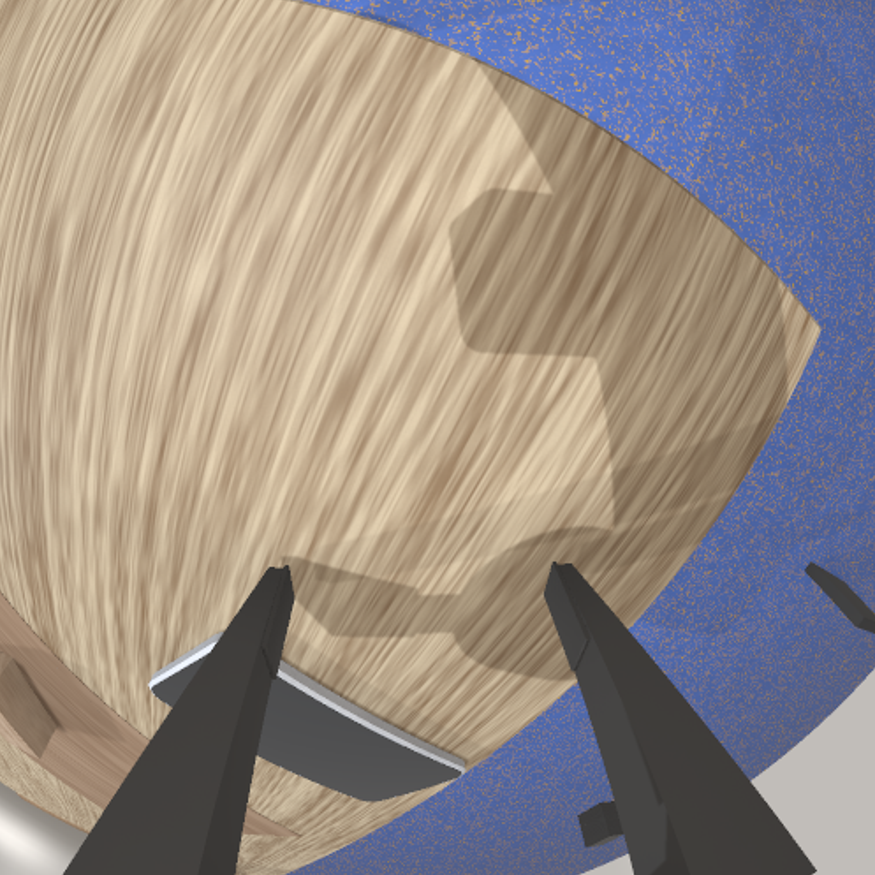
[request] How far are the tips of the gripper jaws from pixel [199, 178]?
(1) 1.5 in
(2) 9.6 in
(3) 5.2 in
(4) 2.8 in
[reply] (3)
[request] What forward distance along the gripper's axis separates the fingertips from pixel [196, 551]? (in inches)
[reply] 0.2 in
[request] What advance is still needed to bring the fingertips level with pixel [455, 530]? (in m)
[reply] 0.005 m
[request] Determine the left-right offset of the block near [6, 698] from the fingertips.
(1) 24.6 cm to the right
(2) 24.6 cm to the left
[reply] (2)
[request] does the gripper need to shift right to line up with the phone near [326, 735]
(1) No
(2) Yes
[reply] (1)
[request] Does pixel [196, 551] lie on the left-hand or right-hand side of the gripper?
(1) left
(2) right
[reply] (1)
